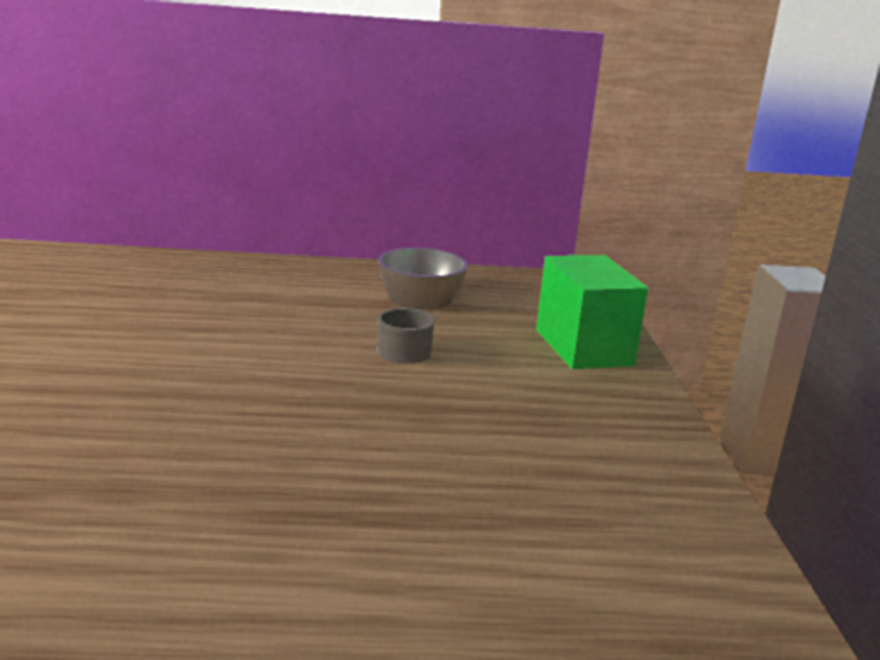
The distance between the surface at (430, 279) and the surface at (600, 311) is 0.182 m.
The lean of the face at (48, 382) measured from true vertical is 90 degrees.
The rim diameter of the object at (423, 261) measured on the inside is 0.084 m.
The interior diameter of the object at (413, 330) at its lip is 0.045 m.
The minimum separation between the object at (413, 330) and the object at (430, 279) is 0.069 m.
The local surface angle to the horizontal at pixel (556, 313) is 90 degrees.
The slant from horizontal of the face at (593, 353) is 90 degrees.
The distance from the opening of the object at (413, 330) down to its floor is 0.029 m.
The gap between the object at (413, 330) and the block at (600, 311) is 0.116 m.
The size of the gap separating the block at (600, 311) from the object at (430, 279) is 0.087 m.
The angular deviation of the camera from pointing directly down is 67 degrees.
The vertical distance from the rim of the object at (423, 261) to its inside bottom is 0.037 m.
